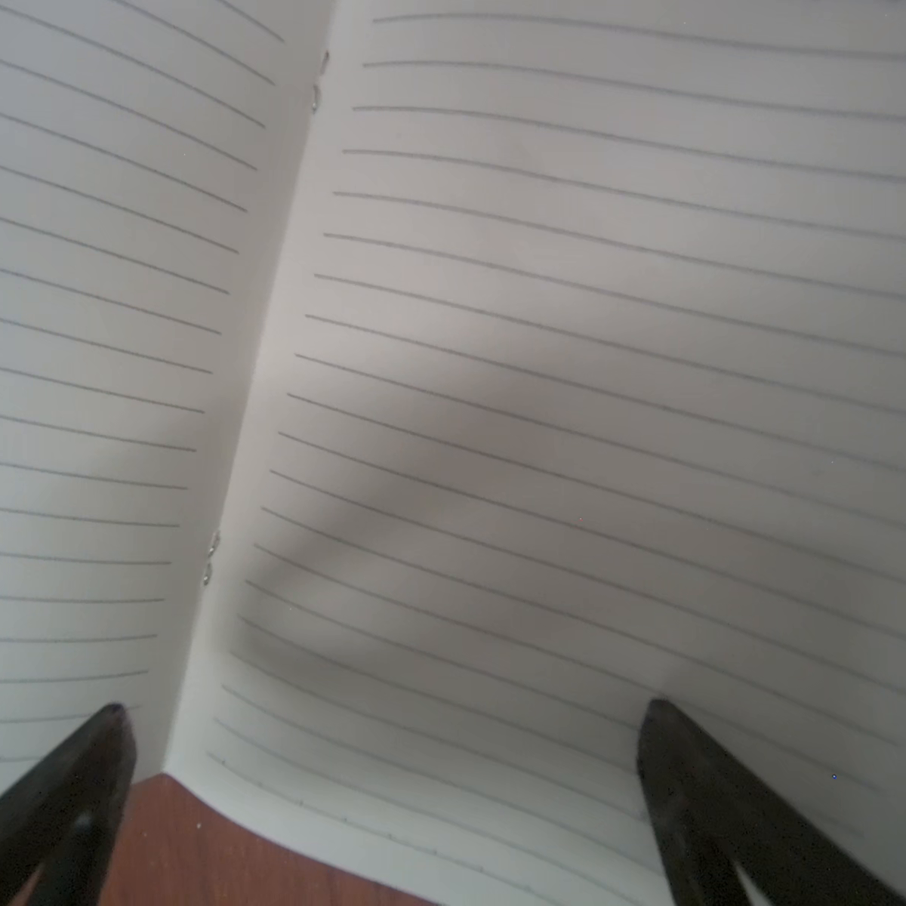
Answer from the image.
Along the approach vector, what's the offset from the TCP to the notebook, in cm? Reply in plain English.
About 4.0 centimeters.
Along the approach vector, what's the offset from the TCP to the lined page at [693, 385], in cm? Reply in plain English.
About 2.1 centimeters.
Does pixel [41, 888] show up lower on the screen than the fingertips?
Yes.
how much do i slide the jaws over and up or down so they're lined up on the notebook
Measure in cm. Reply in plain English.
Roughly 0.4 centimeters left and 5.0 centimeters up.
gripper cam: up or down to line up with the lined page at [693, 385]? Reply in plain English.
Up, in its own frame.
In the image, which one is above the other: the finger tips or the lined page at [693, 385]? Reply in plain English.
The lined page at [693, 385] appears above the finger tips in the image.
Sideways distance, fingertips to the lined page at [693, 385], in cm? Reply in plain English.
That's 5.2 centimeters right.
